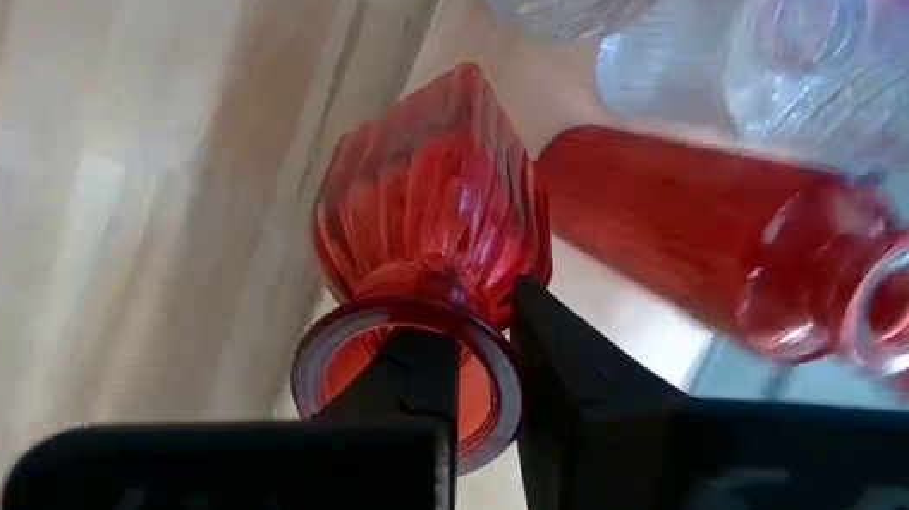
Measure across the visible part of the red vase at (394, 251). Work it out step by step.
True size: about 4.3 cm
Edge pixels: (314, 235), (514, 277)
Size in pixels = sqrt((514 - 314)^2 + (277 - 235)^2) = 204 px
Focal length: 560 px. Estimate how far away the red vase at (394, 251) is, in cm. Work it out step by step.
Depth = focal length * true size / size in pixels = 560 * 4.3 / 204 = 11.8 cm
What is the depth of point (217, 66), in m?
0.233
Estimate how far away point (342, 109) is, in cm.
25.2
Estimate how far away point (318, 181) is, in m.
0.257
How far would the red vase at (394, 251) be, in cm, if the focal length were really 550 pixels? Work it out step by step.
Depth = focal length * true size / size in pixels = 550 * 4.3 / 204 = 11.6 cm
